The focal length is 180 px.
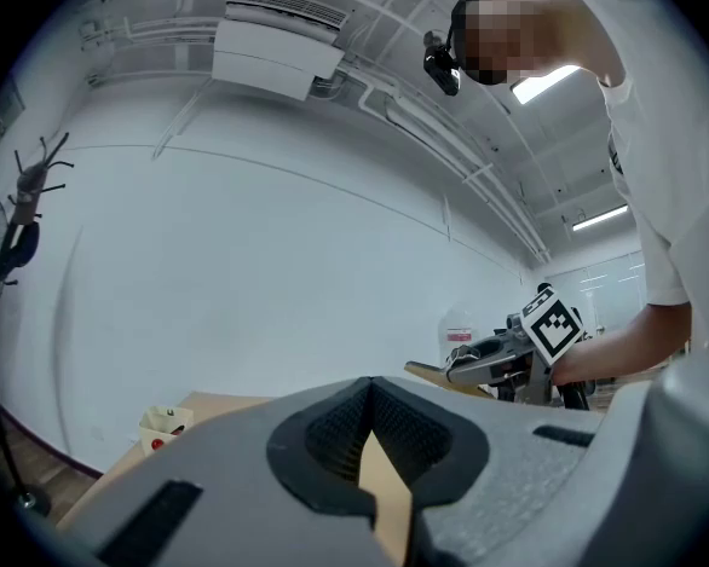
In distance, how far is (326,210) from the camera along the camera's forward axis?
1.222 metres

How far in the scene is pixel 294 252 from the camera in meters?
1.059

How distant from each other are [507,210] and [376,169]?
1.998m

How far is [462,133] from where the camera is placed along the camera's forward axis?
1563mm

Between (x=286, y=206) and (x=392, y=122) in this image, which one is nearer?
(x=286, y=206)

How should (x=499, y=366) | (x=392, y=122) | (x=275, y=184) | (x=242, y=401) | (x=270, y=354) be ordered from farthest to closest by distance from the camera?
(x=392, y=122)
(x=275, y=184)
(x=270, y=354)
(x=242, y=401)
(x=499, y=366)

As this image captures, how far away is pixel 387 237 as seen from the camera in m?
1.408

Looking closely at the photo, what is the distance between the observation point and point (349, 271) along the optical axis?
3.896ft

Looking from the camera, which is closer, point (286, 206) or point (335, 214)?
point (286, 206)

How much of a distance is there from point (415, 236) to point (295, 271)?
3.587 ft

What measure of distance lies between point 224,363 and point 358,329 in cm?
76.7

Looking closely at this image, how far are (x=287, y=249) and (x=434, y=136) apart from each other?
1739mm

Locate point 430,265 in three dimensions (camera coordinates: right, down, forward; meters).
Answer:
(0.679, -0.167, 1.560)

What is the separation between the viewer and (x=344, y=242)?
1.224 metres

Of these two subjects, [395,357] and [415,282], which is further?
[415,282]

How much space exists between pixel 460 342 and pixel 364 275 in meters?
0.915

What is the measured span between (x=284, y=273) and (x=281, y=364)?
1.618ft

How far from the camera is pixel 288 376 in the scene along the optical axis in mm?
880

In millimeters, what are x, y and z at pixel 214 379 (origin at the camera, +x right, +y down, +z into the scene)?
(-695, 462, 723)

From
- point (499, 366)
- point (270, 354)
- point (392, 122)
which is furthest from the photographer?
point (392, 122)

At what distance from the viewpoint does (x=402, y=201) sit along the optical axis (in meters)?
1.609

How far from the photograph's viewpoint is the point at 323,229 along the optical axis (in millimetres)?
1181

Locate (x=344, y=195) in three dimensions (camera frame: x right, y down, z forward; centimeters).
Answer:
(-8.4, -67.5, 132.4)
